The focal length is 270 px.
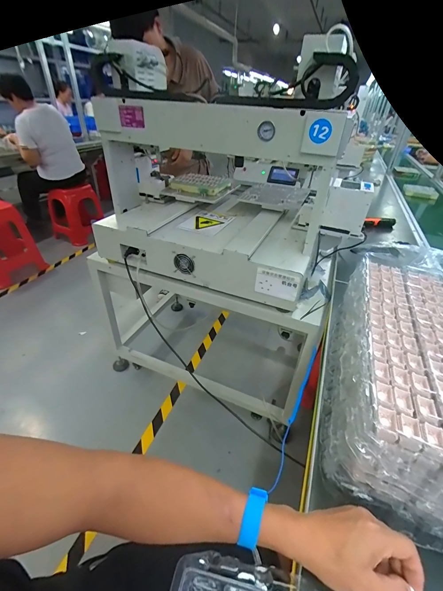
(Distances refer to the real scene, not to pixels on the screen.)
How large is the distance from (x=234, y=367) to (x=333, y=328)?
3.046ft

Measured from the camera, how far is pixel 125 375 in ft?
5.606

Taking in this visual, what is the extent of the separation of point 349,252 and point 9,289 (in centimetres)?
226.7

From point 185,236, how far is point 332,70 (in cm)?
57.0

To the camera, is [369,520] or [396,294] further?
[396,294]

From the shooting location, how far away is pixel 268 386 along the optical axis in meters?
1.413

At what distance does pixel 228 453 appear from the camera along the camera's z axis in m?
1.128

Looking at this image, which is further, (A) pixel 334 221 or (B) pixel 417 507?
(A) pixel 334 221

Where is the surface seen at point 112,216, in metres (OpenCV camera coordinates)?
(-0.405, -0.293, 1.023)

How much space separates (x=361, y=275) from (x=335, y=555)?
18.96 inches

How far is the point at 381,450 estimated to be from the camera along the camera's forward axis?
1.038ft

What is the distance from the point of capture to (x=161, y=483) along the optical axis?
0.994ft

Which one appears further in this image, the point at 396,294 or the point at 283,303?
the point at 283,303

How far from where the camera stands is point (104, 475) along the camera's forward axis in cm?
27.8

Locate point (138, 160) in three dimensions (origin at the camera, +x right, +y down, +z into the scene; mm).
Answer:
(-323, -525, 1068)

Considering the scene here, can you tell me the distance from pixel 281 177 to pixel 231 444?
174.9cm

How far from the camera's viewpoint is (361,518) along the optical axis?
0.989ft

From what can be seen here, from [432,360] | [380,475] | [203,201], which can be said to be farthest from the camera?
[203,201]

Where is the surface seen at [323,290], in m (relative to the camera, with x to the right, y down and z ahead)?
(0.351, -0.016, 0.949)

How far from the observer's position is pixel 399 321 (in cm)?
49.1

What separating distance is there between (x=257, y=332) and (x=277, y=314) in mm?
774

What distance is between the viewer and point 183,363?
1516 mm

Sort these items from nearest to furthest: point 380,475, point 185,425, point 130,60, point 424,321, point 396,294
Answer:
point 380,475 → point 424,321 → point 396,294 → point 130,60 → point 185,425
